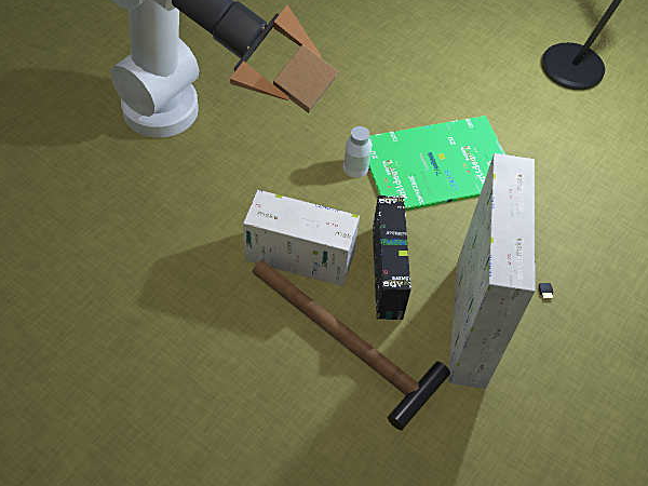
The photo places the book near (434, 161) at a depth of 140cm.
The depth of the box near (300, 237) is 119cm.
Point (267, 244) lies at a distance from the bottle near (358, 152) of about 23cm.
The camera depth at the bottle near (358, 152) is 133cm.
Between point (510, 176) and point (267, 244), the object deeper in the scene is point (267, 244).
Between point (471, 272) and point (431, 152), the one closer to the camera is point (471, 272).
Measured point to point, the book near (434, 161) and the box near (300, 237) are 33cm apart.
